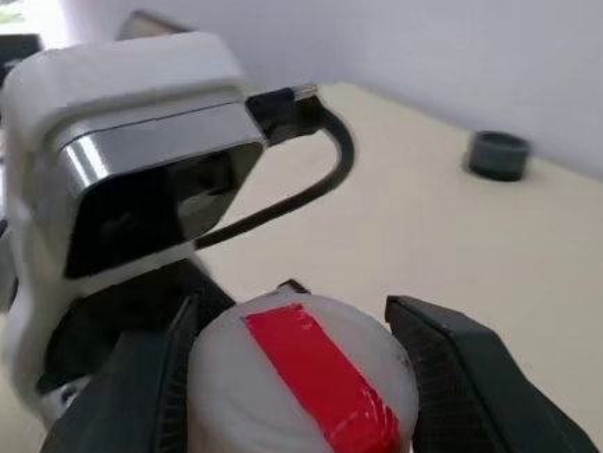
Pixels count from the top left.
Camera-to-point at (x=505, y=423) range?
Depth: 6.6 cm.
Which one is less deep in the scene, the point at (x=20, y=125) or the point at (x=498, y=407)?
That's the point at (x=498, y=407).
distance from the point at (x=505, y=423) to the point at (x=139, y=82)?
It comes to 8.5 cm.
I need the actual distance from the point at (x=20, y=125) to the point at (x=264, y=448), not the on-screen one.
approx 7.5 cm
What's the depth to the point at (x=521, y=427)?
6.6 cm from the camera.
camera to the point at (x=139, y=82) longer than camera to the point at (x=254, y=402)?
Yes
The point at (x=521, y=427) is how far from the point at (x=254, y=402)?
Around 3.5 cm.
